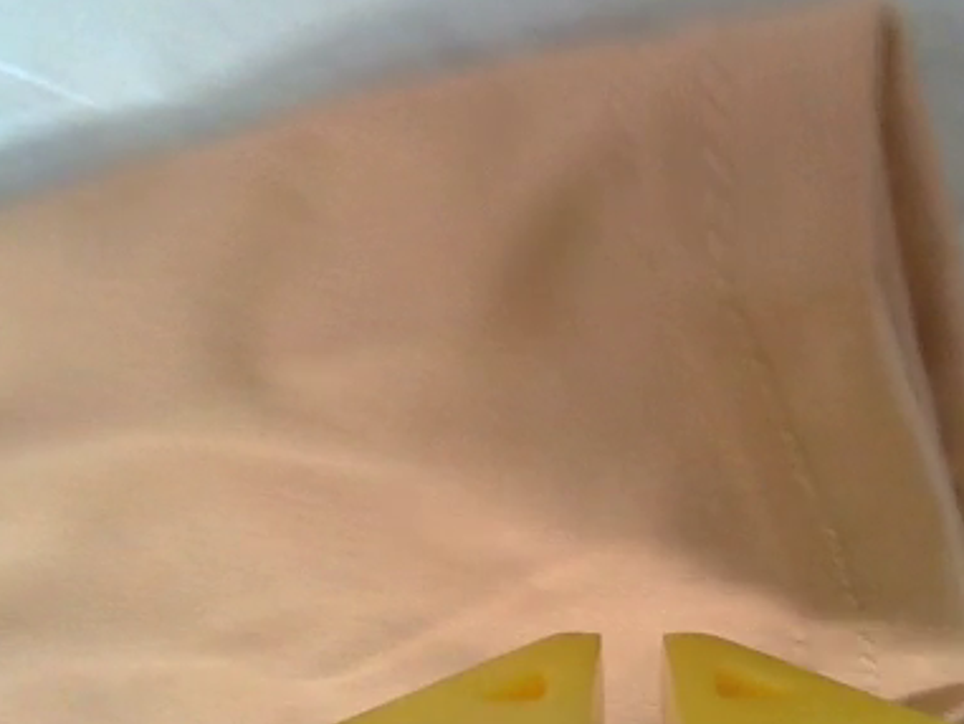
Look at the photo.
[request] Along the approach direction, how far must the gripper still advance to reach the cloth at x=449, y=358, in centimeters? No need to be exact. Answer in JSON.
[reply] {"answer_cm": 2}
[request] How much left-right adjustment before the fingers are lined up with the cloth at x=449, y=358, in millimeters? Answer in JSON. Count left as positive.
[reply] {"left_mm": 18}
